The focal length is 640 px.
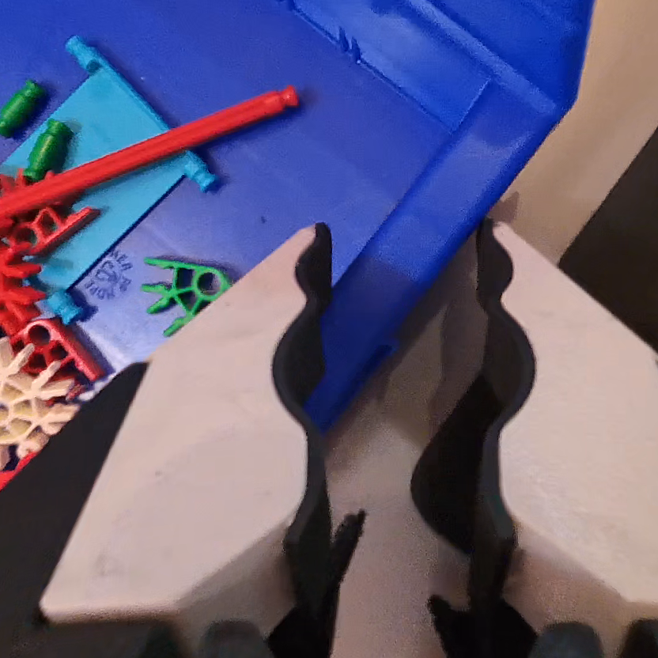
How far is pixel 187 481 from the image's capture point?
0.08m

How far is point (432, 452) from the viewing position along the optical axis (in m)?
0.18

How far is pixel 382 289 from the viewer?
13.2 cm

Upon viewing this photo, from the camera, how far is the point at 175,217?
0.609 feet

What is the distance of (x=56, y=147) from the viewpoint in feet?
0.59

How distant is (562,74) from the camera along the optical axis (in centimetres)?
10.9
